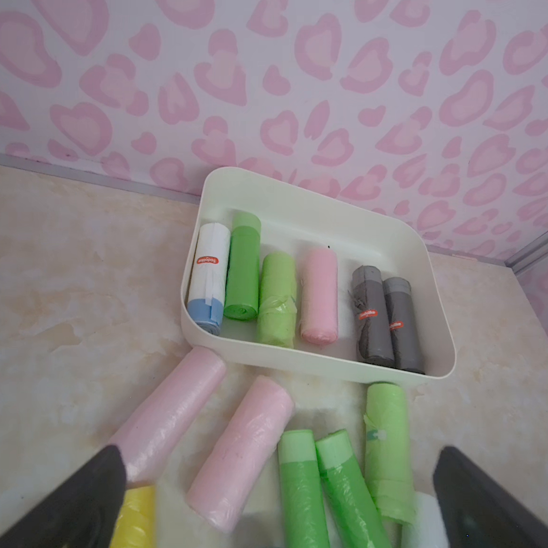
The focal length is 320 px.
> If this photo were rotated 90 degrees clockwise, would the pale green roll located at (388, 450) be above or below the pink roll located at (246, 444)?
below
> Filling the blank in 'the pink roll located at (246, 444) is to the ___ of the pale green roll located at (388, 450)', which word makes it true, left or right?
left
